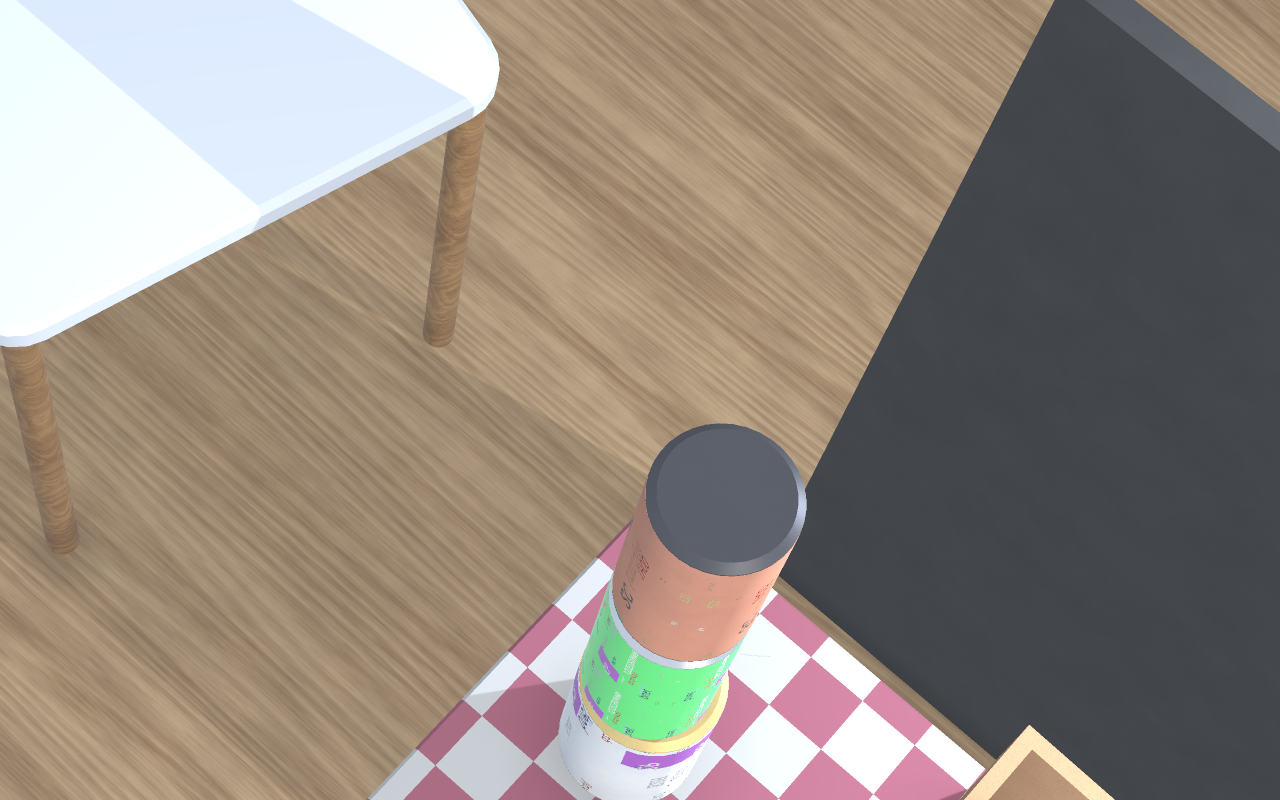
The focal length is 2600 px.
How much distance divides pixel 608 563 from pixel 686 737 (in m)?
0.170

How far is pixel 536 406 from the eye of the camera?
233.7cm

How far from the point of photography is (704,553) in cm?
103.8

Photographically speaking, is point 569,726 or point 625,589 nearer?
point 625,589

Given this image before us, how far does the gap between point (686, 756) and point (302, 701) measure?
970mm

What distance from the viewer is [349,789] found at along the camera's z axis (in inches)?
85.72

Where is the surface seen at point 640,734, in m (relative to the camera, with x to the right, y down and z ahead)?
(0.000, 0.160, 1.247)

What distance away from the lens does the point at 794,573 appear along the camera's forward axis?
2274 mm

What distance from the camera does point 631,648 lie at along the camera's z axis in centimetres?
115.3

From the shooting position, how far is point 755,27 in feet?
8.281

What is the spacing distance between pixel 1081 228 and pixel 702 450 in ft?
1.980

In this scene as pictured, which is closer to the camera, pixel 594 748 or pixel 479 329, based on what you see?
pixel 594 748

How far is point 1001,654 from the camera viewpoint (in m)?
2.102

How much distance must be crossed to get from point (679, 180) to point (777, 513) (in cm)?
142.0

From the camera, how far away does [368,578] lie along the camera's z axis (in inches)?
88.69

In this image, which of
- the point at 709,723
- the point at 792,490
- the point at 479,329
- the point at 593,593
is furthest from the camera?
the point at 479,329

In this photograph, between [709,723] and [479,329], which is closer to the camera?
[709,723]

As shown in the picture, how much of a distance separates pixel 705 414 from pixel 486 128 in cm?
34.7

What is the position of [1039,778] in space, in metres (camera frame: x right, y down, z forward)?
(0.198, 0.187, 1.289)

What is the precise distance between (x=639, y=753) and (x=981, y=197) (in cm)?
53.1

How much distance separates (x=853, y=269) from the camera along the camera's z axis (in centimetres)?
243.3

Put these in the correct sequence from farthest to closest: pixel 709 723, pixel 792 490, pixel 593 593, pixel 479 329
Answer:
pixel 479 329
pixel 593 593
pixel 709 723
pixel 792 490

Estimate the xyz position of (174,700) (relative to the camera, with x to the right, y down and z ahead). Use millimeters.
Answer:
(-391, 252, 2188)
